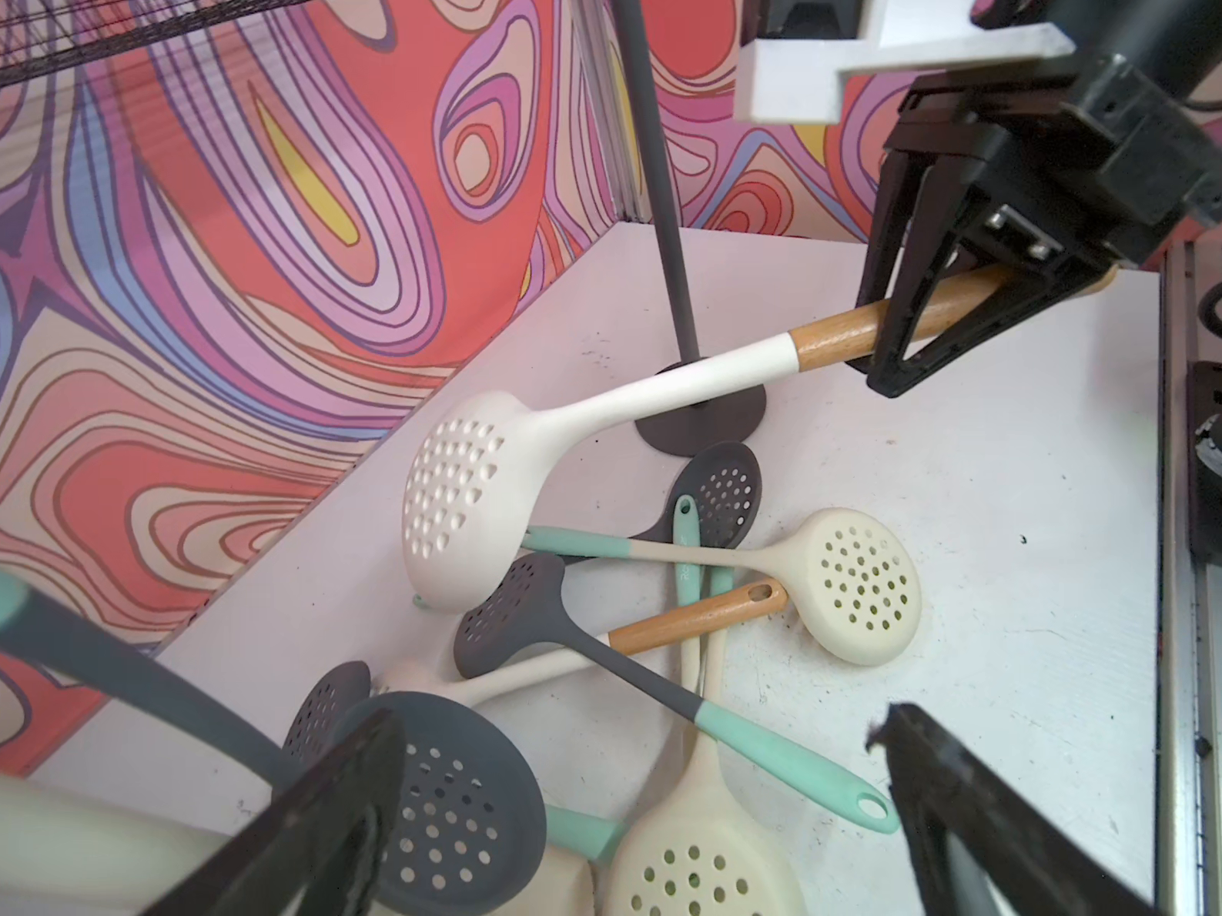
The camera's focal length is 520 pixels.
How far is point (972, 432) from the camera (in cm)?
45.4
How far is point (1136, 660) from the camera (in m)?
0.320
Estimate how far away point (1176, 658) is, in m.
0.317
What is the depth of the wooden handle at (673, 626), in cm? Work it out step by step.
Real span ~ 12.0 cm
Edge pixels: (613, 647), (784, 590)
Apparent span = sqrt((784 - 613)**2 + (647 - 590)**2) = 180 px
Depth = focal length * real span / apparent span = 520 * 12.0 / 180 = 34.7 cm
